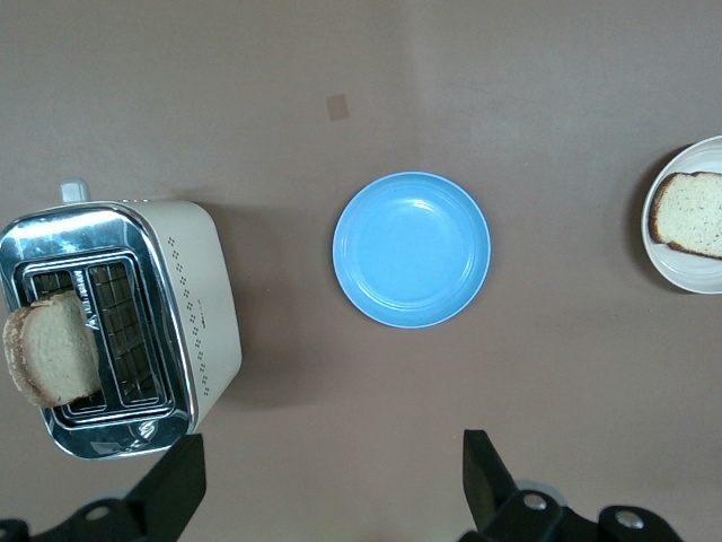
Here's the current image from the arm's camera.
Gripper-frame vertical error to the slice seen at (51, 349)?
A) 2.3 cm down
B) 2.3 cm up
A
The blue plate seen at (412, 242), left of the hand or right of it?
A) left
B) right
B
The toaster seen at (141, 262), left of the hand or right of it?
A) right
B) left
B
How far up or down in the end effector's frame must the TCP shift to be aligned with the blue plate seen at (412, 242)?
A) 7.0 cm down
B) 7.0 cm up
B
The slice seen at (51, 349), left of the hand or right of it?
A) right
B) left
B
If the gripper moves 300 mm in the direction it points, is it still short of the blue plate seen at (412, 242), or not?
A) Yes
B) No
A
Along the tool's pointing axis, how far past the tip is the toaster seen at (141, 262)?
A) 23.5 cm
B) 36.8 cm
A
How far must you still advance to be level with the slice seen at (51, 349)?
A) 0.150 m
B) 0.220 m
B
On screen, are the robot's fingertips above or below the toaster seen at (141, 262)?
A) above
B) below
B
